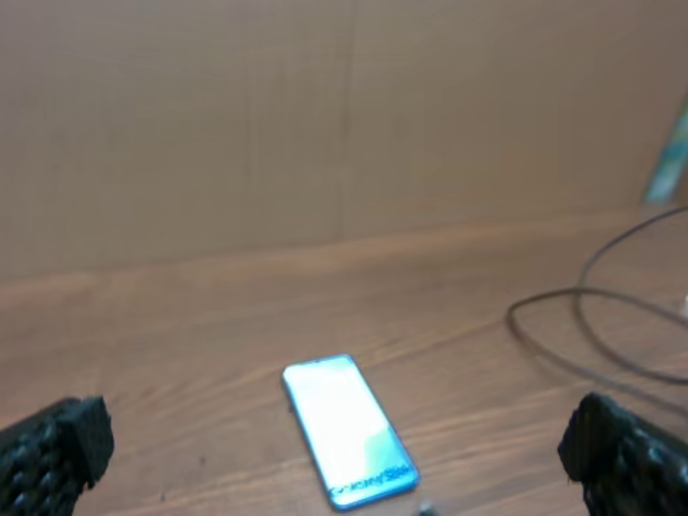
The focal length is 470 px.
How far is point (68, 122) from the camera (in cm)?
54.4
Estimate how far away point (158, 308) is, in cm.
56.4
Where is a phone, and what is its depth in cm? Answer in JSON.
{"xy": [364, 465], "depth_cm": 37.8}
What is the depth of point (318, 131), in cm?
65.2
